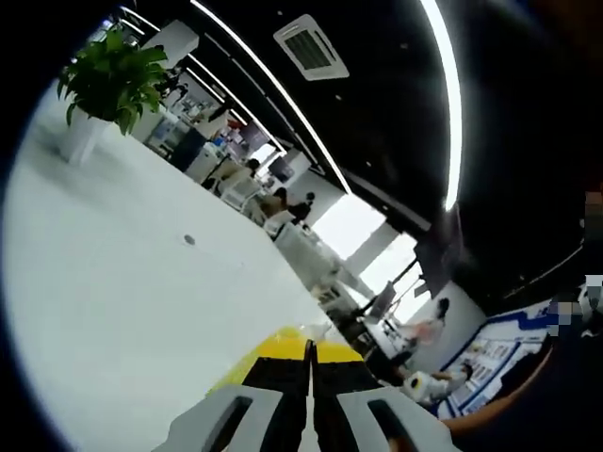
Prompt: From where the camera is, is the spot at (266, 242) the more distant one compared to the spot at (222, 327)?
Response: yes

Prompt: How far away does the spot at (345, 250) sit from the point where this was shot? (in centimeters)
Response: approximately 541 centimeters

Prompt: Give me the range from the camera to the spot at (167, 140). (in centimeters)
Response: approximately 198 centimeters

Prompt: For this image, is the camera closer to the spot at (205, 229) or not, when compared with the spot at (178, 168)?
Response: yes

